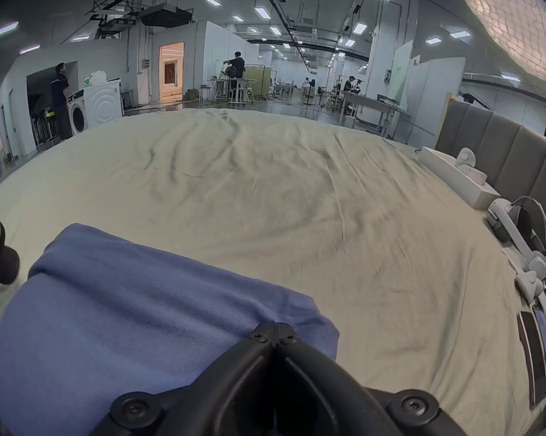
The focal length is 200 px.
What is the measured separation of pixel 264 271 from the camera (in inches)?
6.54

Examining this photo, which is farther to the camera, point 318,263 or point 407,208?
point 407,208

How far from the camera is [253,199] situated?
0.252 meters

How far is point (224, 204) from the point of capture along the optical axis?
9.34 inches

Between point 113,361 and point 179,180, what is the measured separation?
24.5 cm

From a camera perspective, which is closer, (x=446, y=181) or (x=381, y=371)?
(x=381, y=371)

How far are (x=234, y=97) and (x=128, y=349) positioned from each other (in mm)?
6209

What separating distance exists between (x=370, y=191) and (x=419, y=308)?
0.731 feet

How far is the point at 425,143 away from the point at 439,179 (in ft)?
8.570

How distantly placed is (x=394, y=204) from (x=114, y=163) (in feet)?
1.737

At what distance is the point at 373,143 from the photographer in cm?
67.8

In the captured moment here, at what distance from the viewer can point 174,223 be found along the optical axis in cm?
20.0

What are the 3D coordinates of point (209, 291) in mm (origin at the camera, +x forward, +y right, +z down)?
(137, -47, 53)

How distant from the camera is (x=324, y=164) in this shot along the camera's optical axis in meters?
0.387

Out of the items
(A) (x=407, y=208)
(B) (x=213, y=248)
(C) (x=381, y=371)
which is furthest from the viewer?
(A) (x=407, y=208)

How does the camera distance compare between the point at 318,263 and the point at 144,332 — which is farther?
the point at 318,263

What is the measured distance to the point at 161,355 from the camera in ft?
0.330

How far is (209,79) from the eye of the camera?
5539 millimetres

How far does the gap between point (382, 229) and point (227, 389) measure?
248 millimetres

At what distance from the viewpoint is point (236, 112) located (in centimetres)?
81.7

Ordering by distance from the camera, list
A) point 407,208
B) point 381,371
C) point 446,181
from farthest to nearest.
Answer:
point 446,181
point 407,208
point 381,371

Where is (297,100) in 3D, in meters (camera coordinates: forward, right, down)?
(5.862, 0.788, -3.799)

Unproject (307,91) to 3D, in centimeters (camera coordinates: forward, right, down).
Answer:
(573.9, 109.4, -411.8)
